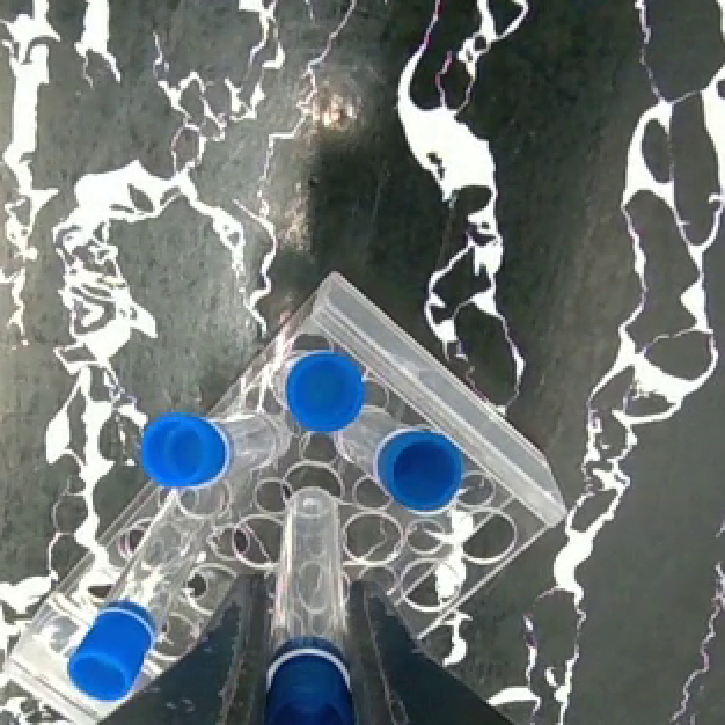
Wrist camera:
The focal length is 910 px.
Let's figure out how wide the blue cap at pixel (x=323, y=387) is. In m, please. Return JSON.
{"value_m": 0.013}
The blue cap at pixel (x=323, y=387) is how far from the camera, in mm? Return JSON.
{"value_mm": 151}
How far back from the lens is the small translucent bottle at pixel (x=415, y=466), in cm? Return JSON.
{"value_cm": 15.0}
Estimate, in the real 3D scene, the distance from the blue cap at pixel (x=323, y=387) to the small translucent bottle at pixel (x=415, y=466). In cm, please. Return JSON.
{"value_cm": 2.0}
